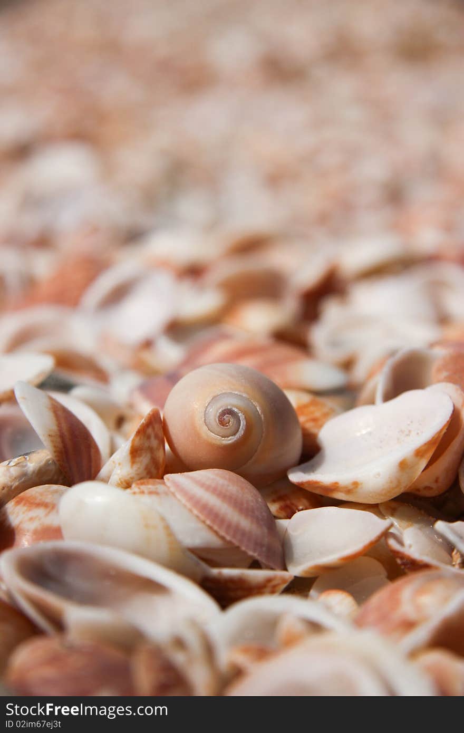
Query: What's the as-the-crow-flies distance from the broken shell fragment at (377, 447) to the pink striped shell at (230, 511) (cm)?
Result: about 2.7cm
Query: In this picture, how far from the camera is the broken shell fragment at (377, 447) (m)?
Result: about 0.126m
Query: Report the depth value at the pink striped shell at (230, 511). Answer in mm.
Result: about 111mm
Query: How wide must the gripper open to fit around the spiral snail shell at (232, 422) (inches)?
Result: about 0.8in
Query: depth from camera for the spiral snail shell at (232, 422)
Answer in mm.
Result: about 119mm
